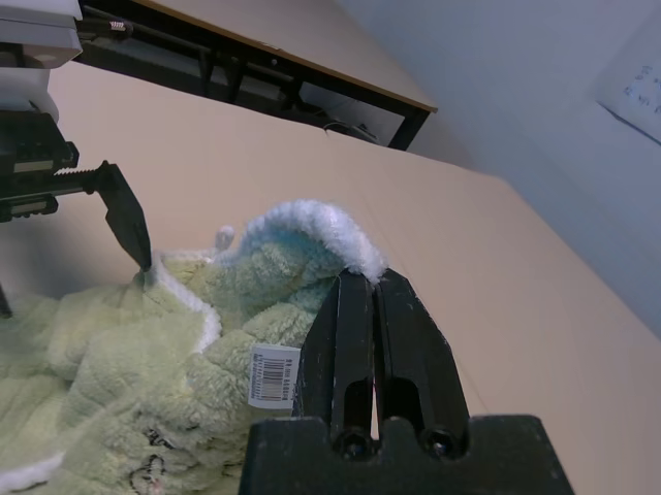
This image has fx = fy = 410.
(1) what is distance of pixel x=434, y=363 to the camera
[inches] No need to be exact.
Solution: 3 inches
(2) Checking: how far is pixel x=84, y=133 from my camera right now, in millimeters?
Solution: 460 millimeters
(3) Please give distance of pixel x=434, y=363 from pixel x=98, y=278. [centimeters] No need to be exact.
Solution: 33 centimeters
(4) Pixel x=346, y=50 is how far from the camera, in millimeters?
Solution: 1356 millimeters
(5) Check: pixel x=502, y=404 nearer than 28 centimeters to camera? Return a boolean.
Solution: false
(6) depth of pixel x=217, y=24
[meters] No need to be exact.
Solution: 0.93 meters
